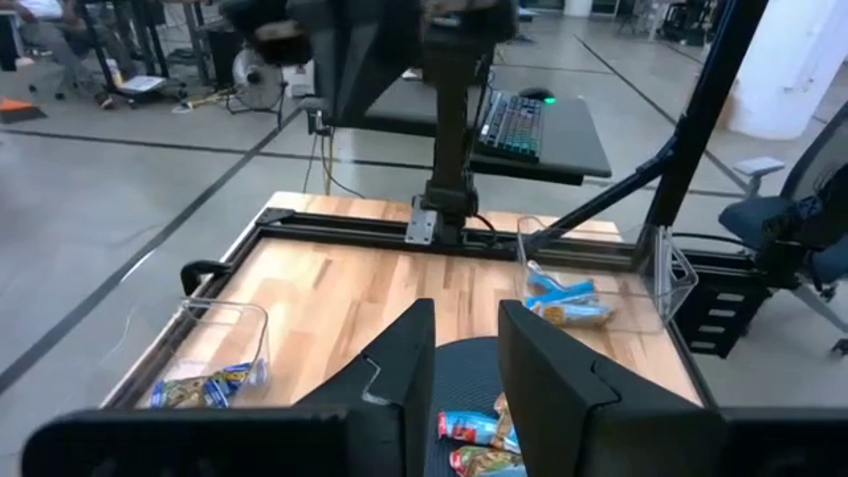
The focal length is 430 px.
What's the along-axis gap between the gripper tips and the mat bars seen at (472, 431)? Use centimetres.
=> Approximately 29.4 centimetres.
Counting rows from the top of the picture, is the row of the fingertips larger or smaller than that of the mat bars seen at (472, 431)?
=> Smaller.
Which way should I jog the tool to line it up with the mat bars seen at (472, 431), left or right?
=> Right.
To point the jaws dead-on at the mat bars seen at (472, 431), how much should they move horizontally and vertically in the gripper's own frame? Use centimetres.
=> 4.0 centimetres right, 31.8 centimetres down.
